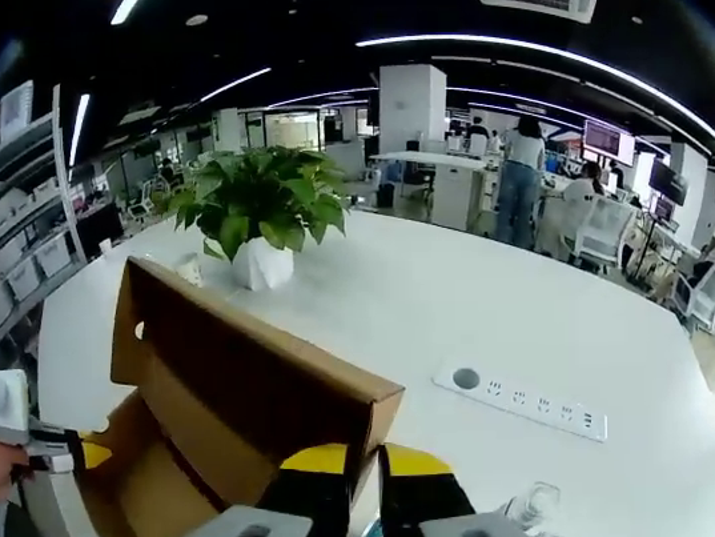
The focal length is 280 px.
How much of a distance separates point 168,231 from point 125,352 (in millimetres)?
1098

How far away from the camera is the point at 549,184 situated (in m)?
2.28

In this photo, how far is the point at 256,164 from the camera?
1.468 ft

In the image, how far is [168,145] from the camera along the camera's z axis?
453.9cm

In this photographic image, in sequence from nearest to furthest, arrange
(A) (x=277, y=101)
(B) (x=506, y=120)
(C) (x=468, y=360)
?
(C) (x=468, y=360) → (B) (x=506, y=120) → (A) (x=277, y=101)

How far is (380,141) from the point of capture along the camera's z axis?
494.5cm

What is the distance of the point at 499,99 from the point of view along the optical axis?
15.883 feet

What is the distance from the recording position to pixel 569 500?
0.17 metres

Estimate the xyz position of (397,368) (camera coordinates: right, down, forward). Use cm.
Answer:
(5.8, 14.5, 38.8)

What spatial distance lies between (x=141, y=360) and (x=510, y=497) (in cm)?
44.7

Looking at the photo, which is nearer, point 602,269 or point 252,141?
point 602,269

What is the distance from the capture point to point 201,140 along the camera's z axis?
5.03 m

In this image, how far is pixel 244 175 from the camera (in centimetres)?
45.2

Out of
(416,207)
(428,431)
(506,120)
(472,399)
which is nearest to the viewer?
(428,431)

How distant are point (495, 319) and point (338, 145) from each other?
341.2 cm

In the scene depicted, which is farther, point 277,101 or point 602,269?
point 277,101

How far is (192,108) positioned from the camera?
14.969 ft

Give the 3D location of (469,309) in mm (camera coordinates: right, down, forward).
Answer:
(216, 75, 508)

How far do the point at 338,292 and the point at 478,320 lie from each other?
280mm

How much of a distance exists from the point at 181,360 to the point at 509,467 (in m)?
0.37

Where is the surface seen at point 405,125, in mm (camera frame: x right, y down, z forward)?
(837, -2639, 4627)

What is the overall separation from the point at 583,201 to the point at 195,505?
267.3 cm

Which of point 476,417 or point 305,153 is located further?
point 305,153
